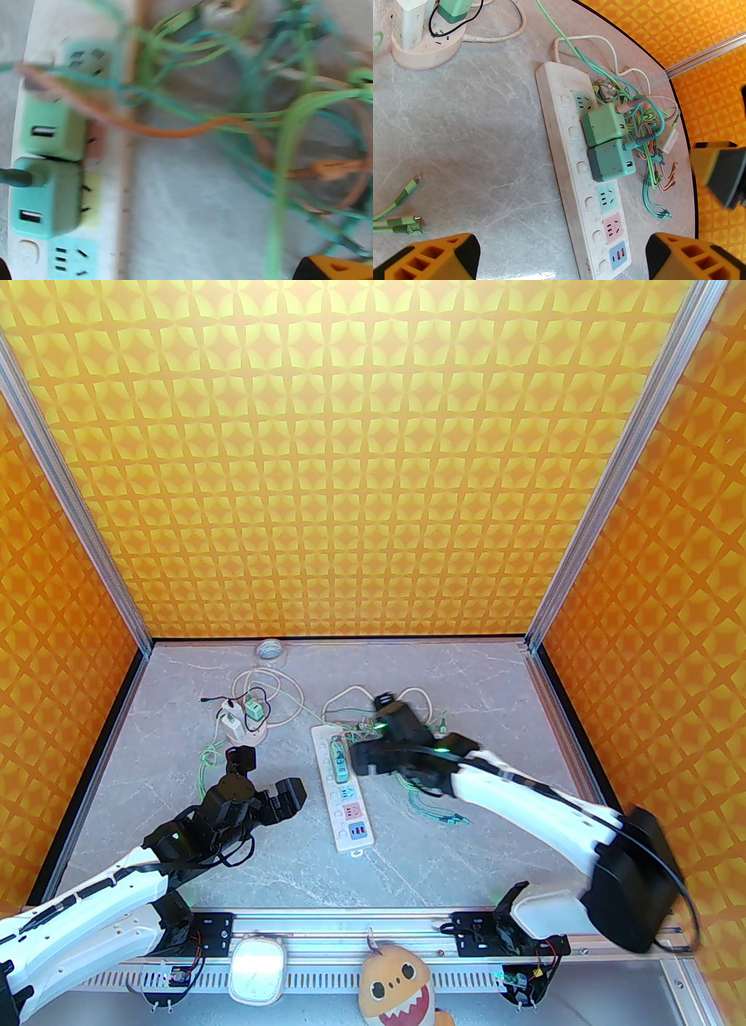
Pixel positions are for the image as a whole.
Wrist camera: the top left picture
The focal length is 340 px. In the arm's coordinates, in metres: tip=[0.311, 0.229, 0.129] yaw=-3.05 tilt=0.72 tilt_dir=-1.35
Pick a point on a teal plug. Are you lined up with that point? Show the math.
Teal plug: at (47, 198)
Going straight down, the gripper lands at: (169, 221)
Offset right in the image ≈ -0.057 m
Offset up in the image ≈ 0.018 m
Image right, in the arm's axes = (cos(yaw), sin(yaw)) = (cos(-3.05), sin(-3.05)) = (-0.996, -0.091)
Image up, in the arm's axes = (-sin(yaw), cos(yaw)) = (0.091, -0.996)
Move = offset right * image right + offset up * image up = -0.057 * (-0.996, -0.091) + 0.018 * (0.091, -0.996) = (0.058, -0.013) m
Target = tip + move = (0.311, 0.229) + (0.058, -0.013) = (0.369, 0.216) m
Distance to move = sqrt(0.058^2 + (-0.013)^2) = 0.059 m
Lined up (within 0.02 m)? 0.059 >= 0.02, so no
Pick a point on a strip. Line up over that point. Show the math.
Strip: at (121, 189)
Going straight down, the gripper lands at: (169, 221)
Offset right in the image ≈ -0.027 m
Offset up in the image ≈ 0.023 m
Image right, in the arm's axes = (cos(yaw), sin(yaw)) = (cos(-3.05), sin(-3.05)) = (-0.996, -0.091)
Image up, in the arm's axes = (-sin(yaw), cos(yaw)) = (0.091, -0.996)
Move = offset right * image right + offset up * image up = -0.027 * (-0.996, -0.091) + 0.023 * (0.091, -0.996) = (0.029, -0.020) m
Target = tip + move = (0.311, 0.229) + (0.029, -0.020) = (0.340, 0.209) m
Distance to move = sqrt(0.029^2 + (-0.020)^2) = 0.035 m
Lined up before moving (within 0.02 m)? 0.035 >= 0.02, so no
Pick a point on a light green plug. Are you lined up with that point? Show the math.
Light green plug: at (50, 129)
Going straight down, the gripper lands at: (169, 221)
Offset right in the image ≈ -0.059 m
Offset up in the image ≈ 0.054 m
Image right, in the arm's axes = (cos(yaw), sin(yaw)) = (cos(-3.05), sin(-3.05)) = (-0.996, -0.091)
Image up, in the arm's axes = (-sin(yaw), cos(yaw)) = (0.091, -0.996)
Move = offset right * image right + offset up * image up = -0.059 * (-0.996, -0.091) + 0.054 * (0.091, -0.996) = (0.064, -0.048) m
Target = tip + move = (0.311, 0.229) + (0.064, -0.048) = (0.375, 0.181) m
Distance to move = sqrt(0.064^2 + (-0.048)^2) = 0.080 m
Lined up (within 0.02 m)? 0.080 >= 0.02, so no
